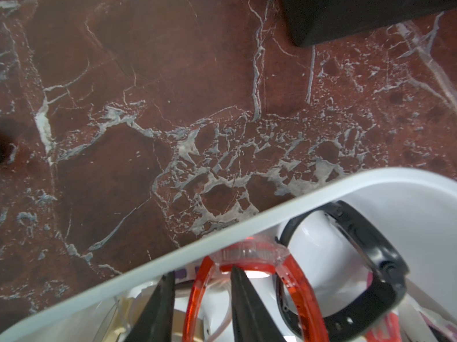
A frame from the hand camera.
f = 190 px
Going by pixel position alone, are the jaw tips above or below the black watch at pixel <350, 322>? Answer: above
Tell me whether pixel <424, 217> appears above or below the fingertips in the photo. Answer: above
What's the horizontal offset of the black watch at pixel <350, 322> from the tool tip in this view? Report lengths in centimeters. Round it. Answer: right by 9
